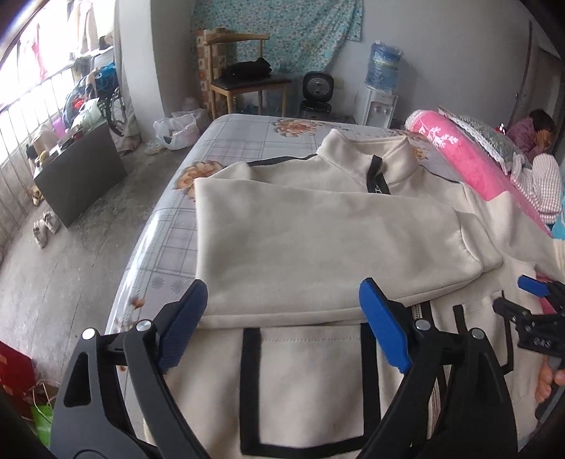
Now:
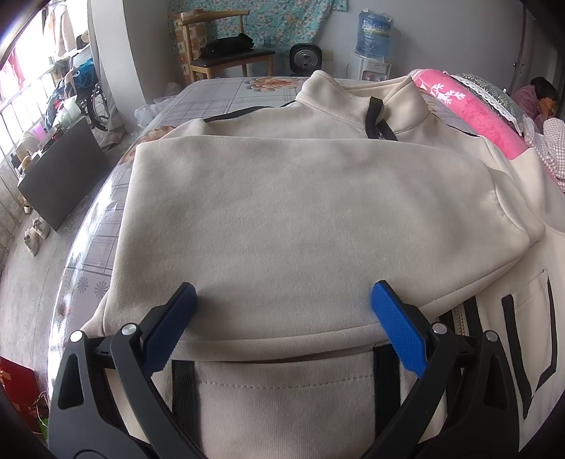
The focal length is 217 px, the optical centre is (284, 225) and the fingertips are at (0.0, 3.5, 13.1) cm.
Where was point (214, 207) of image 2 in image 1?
[266, 235]
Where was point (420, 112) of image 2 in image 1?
[410, 167]
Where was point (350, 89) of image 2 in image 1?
[357, 144]
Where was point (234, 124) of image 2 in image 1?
[271, 170]
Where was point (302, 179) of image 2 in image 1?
[321, 220]
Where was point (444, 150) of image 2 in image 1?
[423, 200]
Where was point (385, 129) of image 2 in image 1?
[381, 181]
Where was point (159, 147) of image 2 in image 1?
[218, 185]
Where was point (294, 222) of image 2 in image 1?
[316, 248]
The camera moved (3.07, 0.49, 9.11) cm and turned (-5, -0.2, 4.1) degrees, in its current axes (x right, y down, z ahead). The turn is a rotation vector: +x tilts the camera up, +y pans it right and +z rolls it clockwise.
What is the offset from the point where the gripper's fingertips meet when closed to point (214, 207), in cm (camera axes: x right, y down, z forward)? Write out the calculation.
In image 1: (266, 235)
Lens distortion: small
With the camera's turn undone = (266, 235) rotated by (5, 0.2, -4.1) degrees = (267, 217)
Parallax in x = 267 − 214 = 53 px
Pixels from centre = 267 − 284 = -17 px
Depth = (focal length × move right − pixels from centre × move ahead) / parallax = (217 × 3.07 − (-17) × 9.11) / 53 = (666.19 − (-154.87)) / 53 = 821.06 / 53 = 15.5 cm
Right of the camera = (x − centre x) × depth / focal length = (214 − 284) × 15.5 / 217 = -5.0 cm
Down from the camera = (y − centre y) × depth / focal length = (207 − 225) × 15.5 / 217 = -1.3 cm
From the fingertips = (right, down, depth) − fingertips = (-5.0, -1.3, 15.5) − (0.0, 3.5, 13.1) = (-5.0, -4.8, 2.4) cm
Would the fingertips close on that exact spot? no
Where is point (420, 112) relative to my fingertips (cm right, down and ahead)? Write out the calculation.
In image 1: (410, 167)
Lens distortion: too large to triangulate
Estimated depth ≈ 21.1 cm
Right of the camera ≈ 17.6 cm
Down from the camera ≈ -14.5 cm
From the fingertips = (right, down, depth) − fingertips = (17.6, -14.5, 21.1) − (0.0, 3.5, 13.1) = (17.6, -18.0, 8.0) cm
Would the fingertips close on that exact spot? no
